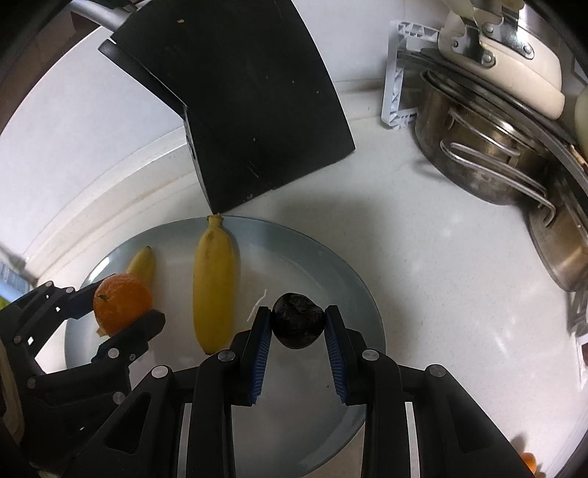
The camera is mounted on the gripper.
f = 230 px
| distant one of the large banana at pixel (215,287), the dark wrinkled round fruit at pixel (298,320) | large banana |
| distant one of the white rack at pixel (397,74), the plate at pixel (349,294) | white rack |
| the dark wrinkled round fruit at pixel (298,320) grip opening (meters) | 0.028 |
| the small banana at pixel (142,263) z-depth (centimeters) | 16.8 |
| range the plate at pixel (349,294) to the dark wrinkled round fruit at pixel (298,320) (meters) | 0.050 |
